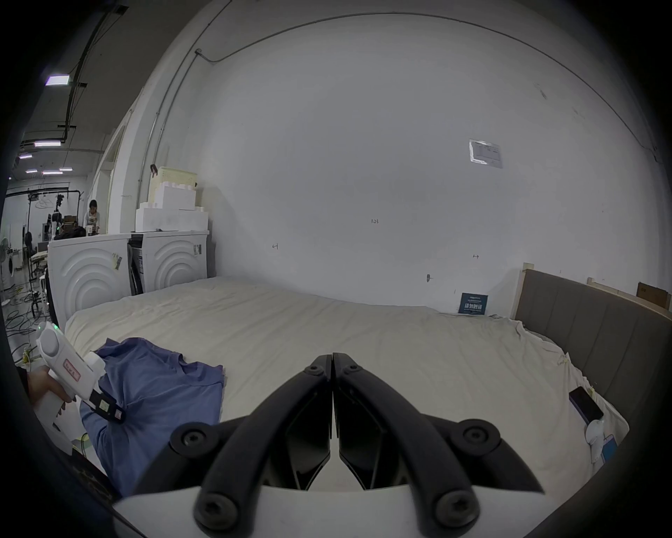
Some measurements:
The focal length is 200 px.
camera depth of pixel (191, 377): 35.3 cm
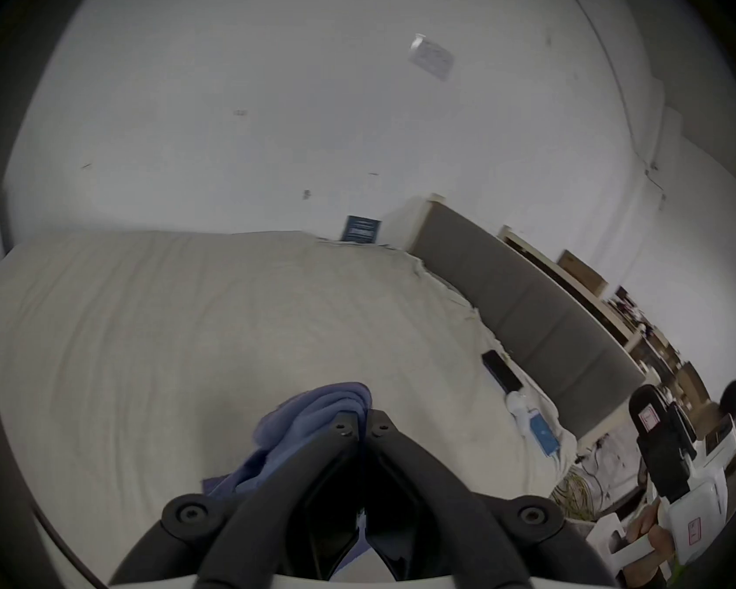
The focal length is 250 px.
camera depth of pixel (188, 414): 31.3 cm
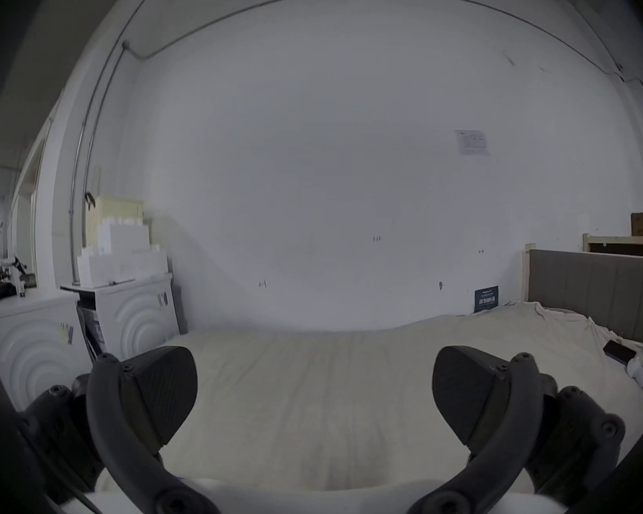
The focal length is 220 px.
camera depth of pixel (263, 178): 118.4 cm
